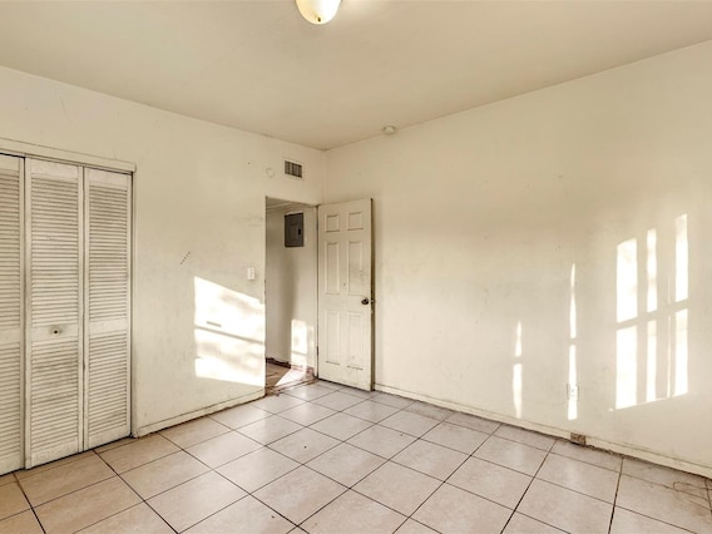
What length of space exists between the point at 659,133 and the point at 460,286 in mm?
1840

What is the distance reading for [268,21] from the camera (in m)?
2.15

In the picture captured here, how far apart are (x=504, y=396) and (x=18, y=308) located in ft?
12.5

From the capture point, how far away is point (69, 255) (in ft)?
9.26

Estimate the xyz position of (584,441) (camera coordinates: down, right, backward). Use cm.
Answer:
(134, 176, -284)

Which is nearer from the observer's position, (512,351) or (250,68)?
(250,68)

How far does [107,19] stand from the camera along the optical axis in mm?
2122

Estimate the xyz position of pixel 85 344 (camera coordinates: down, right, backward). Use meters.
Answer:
(0.59, -2.08, -2.90)

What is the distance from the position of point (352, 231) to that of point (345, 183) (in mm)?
635

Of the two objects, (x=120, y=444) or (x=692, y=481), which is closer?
(x=692, y=481)

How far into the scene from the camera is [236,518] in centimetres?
209

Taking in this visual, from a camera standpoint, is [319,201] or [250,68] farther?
[319,201]

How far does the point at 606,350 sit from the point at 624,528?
3.91 ft

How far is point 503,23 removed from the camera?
2.16 meters

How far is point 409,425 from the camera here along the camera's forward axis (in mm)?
3265

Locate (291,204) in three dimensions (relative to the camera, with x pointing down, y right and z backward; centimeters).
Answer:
(-81, -83, -486)

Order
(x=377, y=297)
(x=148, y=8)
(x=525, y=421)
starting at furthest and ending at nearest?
1. (x=377, y=297)
2. (x=525, y=421)
3. (x=148, y=8)

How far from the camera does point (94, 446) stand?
2938 millimetres

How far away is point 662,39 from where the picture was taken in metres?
2.35

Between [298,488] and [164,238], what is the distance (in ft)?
7.53

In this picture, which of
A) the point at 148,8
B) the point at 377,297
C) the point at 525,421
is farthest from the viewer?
the point at 377,297

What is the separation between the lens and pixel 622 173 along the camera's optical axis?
2.70m

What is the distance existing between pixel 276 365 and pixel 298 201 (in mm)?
2400
